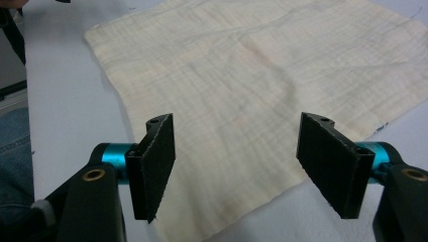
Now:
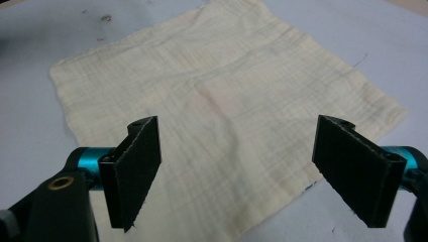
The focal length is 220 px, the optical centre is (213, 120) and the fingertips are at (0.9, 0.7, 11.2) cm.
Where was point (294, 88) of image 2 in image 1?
[345, 39]
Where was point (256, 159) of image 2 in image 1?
[317, 103]
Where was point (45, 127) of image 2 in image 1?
[84, 82]
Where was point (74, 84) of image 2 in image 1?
[110, 44]
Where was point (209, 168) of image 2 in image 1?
[264, 114]
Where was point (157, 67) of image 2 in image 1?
[195, 27]
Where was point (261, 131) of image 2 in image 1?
[317, 79]
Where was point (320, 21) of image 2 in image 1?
out of view
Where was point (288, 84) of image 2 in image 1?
[338, 36]
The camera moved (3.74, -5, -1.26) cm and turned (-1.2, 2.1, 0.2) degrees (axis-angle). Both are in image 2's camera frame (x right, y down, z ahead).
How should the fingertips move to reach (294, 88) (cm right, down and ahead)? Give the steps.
Same point in image 1: (345, 39)
Lens distortion: small
With the camera's turn undone = (345, 39) rotated by (1.2, -2.1, -0.2) degrees = (335, 35)
Shift in y = 35 - 88 = -53 px
Pixels from centre = 35 - 120 = -85 px
Depth = (focal length * move down - pixels from centre * move ahead) / shift = (220 * (-5) - (-85) * (-1.26)) / (-53) = (-1100 - 107.1) / (-53) = -1207.1 / (-53) = 22.8 cm
Right of the camera = (x - centre x) * depth / focal length = (294 - 213) * 22.8 / 220 = 8.4 cm
Down from the camera = (y - centre y) * depth / focal length = (88 - 120) * 22.8 / 220 = -3.3 cm
From the fingertips = (right, down, depth) - fingertips = (8.4, -3.3, 22.8) - (0.9, 0.7, 11.2) = (7.5, -4.0, 11.6) cm
Between the fingers? no
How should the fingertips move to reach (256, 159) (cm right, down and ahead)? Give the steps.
Same point in image 1: (317, 103)
Lens distortion: small
With the camera's turn undone = (317, 103) rotated by (1.2, -2.1, -0.2) degrees = (307, 98)
Shift in y = 98 - 159 = -61 px
Pixels from centre = 98 - 120 = -22 px
Depth = (focal length * move down - pixels from centre * move ahead) / shift = (220 * (-5) - (-22) * (-1.26)) / (-61) = (-1100 - 27.72) / (-61) = -1127.72 / (-61) = 18.5 cm
Right of the camera = (x - centre x) * depth / focal length = (256 - 213) * 18.5 / 220 = 3.6 cm
Down from the camera = (y - centre y) * depth / focal length = (159 - 120) * 18.5 / 220 = 3.3 cm
From the fingertips = (right, down, depth) - fingertips = (3.6, 3.3, 18.5) - (0.9, 0.7, 11.2) = (2.7, 2.6, 7.3) cm
Between the fingers? no
